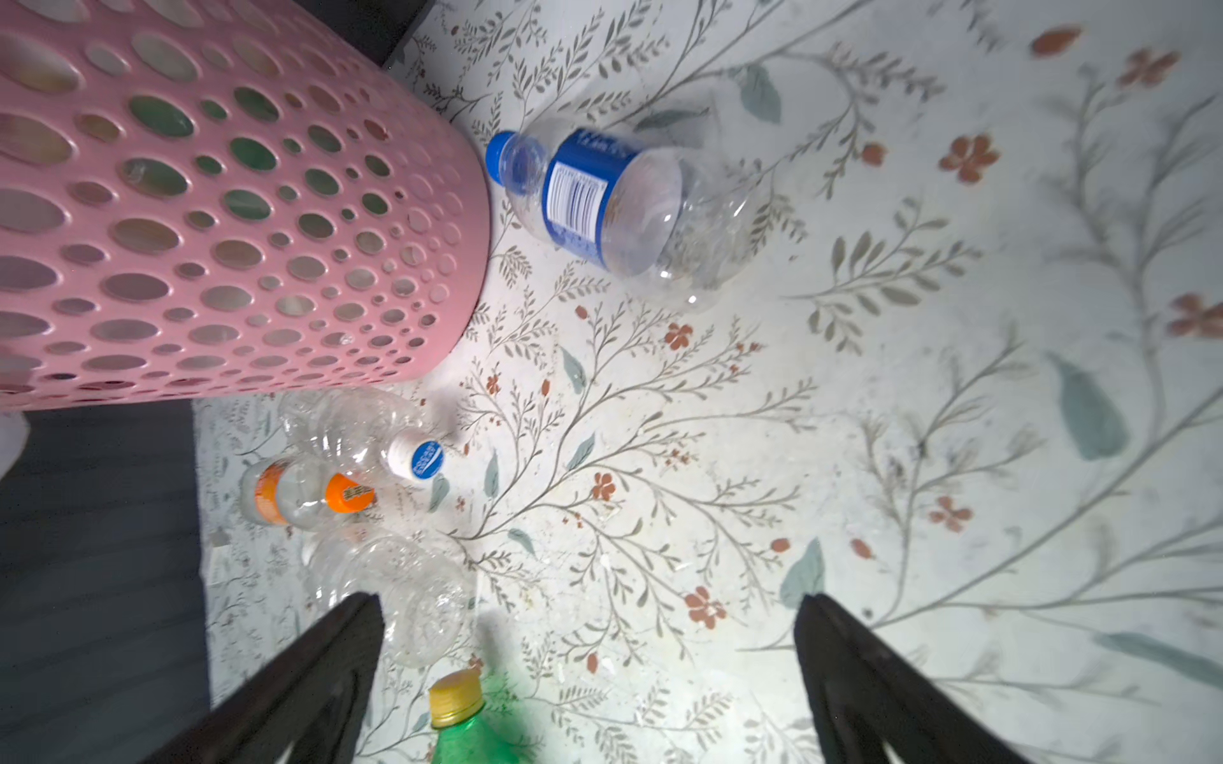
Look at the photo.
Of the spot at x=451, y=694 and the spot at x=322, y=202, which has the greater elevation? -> It's the spot at x=322, y=202.
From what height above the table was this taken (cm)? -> The camera is at 20.8 cm.
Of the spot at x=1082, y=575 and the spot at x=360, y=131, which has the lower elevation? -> The spot at x=1082, y=575 is lower.
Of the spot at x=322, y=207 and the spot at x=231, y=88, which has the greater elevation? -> It's the spot at x=231, y=88.
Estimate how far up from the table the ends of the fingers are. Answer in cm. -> The tips are 12.9 cm up.
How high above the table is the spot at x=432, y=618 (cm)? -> Its height is 3.0 cm.
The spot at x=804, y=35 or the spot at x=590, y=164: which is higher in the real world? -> It's the spot at x=590, y=164.
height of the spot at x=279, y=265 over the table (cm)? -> It's 12.9 cm up.
